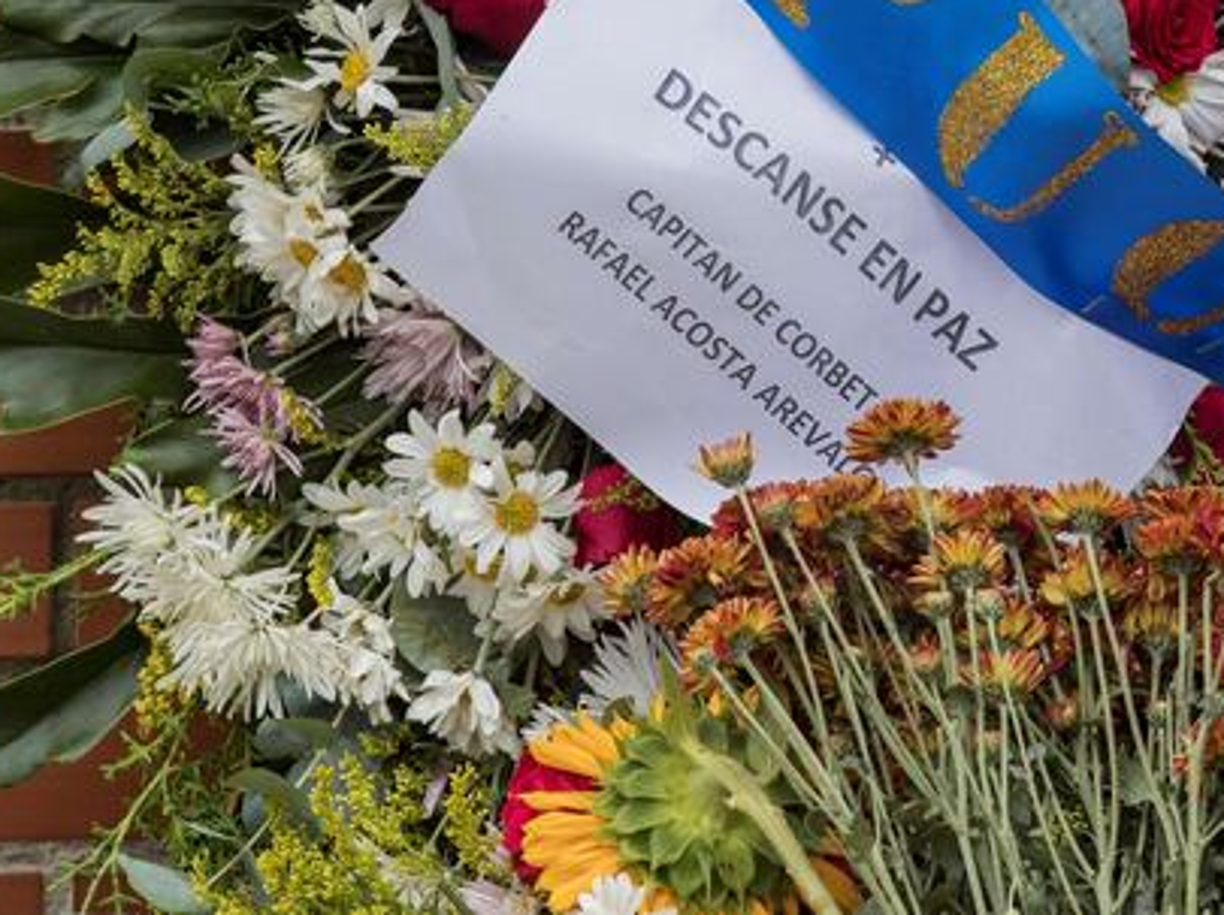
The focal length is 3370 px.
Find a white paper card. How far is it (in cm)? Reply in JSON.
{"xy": [744, 255], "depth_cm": 121.7}
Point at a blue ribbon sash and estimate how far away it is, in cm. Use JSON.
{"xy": [1122, 185], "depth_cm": 120.8}
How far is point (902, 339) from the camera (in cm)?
122.1
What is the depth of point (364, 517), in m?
1.221
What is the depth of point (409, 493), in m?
1.223
